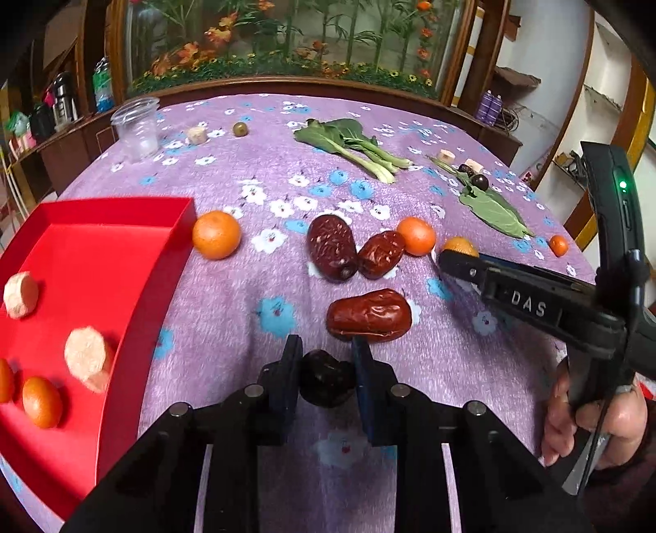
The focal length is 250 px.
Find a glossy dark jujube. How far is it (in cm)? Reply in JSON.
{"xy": [381, 252], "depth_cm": 16.5}
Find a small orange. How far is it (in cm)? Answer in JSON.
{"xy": [217, 232], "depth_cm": 15.5}
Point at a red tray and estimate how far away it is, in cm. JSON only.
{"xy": [117, 283], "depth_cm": 13.9}
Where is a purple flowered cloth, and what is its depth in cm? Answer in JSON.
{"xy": [233, 311], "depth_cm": 14.6}
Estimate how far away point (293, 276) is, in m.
0.17
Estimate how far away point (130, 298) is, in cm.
13.5
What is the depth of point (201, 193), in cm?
21.8
